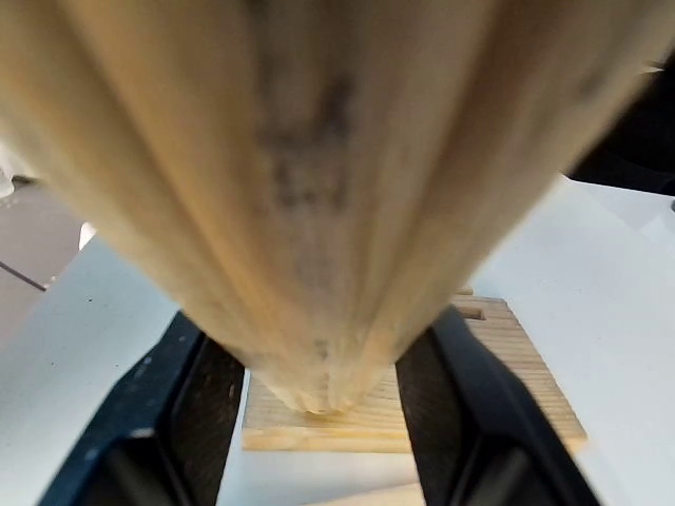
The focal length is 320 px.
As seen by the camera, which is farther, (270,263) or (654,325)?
(654,325)

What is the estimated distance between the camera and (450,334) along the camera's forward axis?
0.215 ft

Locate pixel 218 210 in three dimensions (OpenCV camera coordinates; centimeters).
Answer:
(-1.6, -0.9, 4.7)

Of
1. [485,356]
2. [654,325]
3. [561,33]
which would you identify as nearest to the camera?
[561,33]

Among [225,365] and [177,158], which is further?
[225,365]

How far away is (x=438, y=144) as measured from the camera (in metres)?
0.04

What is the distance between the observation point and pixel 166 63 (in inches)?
1.48

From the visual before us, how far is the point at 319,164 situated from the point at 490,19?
0.081 ft

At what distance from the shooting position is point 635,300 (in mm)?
385

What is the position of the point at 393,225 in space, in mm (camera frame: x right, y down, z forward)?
(10, -7, 48)

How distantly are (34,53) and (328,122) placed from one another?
37mm

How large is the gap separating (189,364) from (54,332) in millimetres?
262

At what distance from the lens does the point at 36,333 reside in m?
0.24

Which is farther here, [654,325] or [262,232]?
[654,325]

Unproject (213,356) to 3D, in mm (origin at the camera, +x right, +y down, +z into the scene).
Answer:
(-23, 18, 66)

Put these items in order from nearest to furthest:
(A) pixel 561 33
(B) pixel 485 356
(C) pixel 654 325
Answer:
(A) pixel 561 33 → (B) pixel 485 356 → (C) pixel 654 325

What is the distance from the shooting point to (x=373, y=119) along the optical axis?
39 mm

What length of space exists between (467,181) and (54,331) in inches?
12.24

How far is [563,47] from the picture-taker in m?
0.04

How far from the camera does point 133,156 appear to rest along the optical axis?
1.67 inches

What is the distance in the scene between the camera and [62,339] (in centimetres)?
24.2

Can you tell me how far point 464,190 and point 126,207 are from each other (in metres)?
0.05
